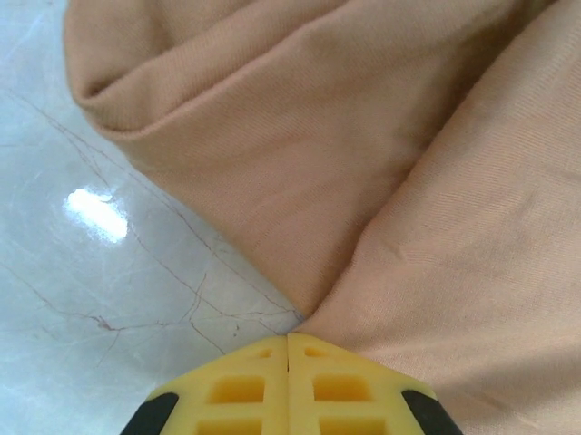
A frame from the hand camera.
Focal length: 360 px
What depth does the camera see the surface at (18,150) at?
7.1 centimeters.
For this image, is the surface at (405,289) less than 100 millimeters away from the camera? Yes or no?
Yes.
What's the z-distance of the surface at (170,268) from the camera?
8.2 centimeters.
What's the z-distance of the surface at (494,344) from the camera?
9.7 centimeters.
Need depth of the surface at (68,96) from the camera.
7.0 centimeters.
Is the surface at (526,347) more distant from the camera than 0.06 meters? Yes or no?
Yes.
